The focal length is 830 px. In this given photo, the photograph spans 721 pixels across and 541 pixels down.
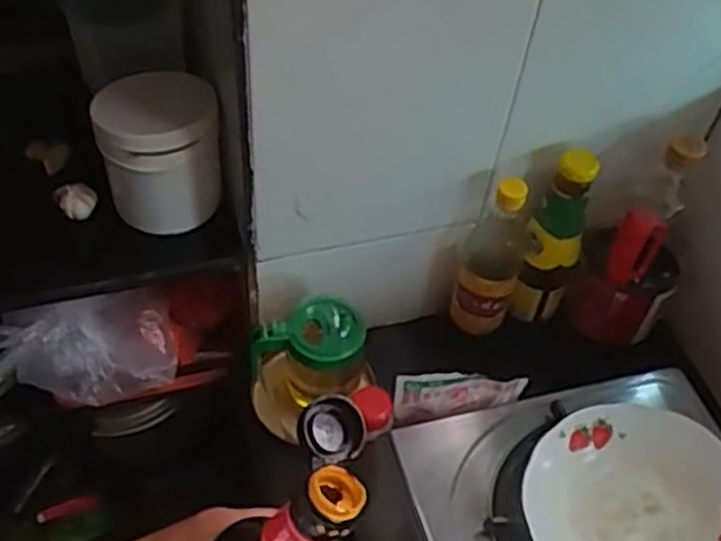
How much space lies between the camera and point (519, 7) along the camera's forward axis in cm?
75.1

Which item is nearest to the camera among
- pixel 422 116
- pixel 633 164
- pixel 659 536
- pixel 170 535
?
pixel 170 535

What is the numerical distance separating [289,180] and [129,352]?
0.31 metres

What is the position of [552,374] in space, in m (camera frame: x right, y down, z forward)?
(0.240, 0.131, 1.051)

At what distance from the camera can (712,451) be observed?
2.555 feet

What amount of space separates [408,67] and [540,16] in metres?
0.13

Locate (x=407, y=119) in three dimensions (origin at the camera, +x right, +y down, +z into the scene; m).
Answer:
(0.047, -0.154, 0.850)

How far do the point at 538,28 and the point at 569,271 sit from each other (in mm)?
291

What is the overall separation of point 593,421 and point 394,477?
0.20 m

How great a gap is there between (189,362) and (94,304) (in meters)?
0.14

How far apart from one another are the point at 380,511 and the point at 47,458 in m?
0.62

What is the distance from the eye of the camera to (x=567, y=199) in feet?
2.88

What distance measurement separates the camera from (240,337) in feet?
3.43

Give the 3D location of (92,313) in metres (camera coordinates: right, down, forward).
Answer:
(-0.327, 0.053, 0.993)

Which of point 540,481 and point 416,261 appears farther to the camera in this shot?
point 416,261

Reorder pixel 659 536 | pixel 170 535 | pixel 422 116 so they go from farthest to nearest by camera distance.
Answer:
1. pixel 422 116
2. pixel 659 536
3. pixel 170 535

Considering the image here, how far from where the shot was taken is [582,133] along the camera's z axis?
0.88m

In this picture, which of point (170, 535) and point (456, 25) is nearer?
point (170, 535)

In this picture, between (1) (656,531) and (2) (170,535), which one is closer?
(2) (170,535)

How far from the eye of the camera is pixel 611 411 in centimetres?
81.7

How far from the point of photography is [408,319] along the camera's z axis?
1.05 metres

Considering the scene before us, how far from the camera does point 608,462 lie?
80.0 cm

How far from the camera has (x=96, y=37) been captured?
92.5 cm
